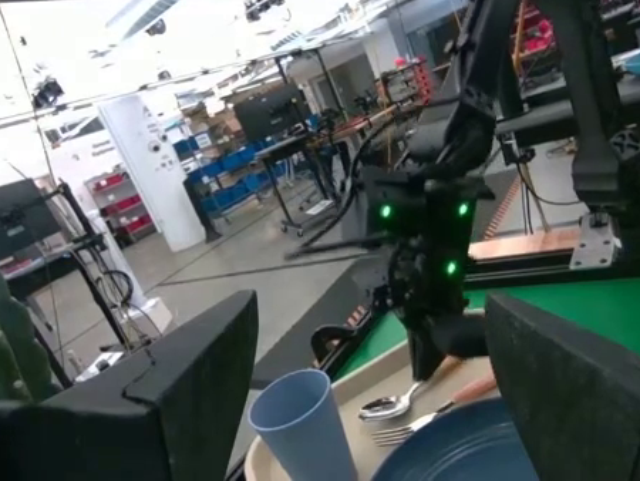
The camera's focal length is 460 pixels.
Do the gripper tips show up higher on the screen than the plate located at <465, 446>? yes
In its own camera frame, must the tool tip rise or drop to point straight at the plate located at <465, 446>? down
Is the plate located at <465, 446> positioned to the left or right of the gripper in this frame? right
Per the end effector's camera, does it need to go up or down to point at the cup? down
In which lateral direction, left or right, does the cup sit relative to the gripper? left
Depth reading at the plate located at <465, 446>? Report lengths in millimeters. about 464 mm
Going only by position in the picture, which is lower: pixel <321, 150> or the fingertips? the fingertips
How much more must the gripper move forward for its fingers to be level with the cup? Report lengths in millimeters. about 244 mm
